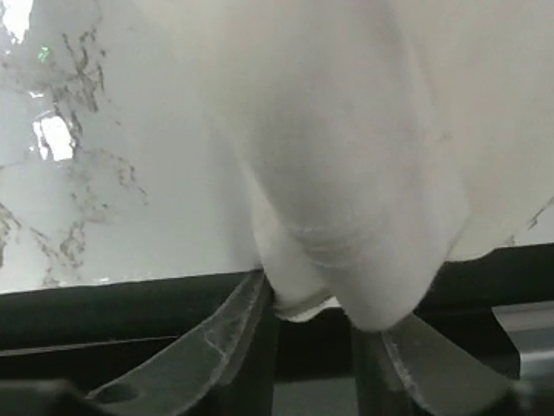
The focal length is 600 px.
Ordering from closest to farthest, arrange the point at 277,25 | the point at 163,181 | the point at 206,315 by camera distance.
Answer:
the point at 277,25, the point at 163,181, the point at 206,315

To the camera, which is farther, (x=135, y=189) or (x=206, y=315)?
(x=206, y=315)

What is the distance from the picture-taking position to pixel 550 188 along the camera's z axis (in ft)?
0.421

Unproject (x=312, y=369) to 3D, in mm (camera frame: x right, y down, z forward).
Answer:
(9, 41, 155)

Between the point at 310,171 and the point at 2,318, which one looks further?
the point at 2,318

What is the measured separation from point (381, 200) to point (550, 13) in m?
0.047

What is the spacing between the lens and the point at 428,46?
0.355ft

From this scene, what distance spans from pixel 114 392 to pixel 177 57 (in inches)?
2.40

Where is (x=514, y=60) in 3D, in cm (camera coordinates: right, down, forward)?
(4.5, -2.8, 11.0)

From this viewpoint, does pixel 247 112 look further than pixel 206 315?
No

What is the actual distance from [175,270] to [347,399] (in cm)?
6.0

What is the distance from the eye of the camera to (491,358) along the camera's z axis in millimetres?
155

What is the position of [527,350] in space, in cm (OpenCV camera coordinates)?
(6.7, 3.8, 15.7)

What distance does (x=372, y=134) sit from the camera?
110 mm

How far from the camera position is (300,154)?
10.9cm

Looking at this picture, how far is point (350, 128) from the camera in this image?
10.8 cm

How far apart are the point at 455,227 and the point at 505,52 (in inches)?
1.57

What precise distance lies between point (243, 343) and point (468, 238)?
6.5cm

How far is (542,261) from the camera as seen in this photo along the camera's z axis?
0.474 feet

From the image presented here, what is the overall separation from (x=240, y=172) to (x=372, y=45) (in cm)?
3.9

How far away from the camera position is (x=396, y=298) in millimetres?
118

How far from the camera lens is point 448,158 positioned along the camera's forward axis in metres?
0.120

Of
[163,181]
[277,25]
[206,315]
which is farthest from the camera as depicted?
[206,315]
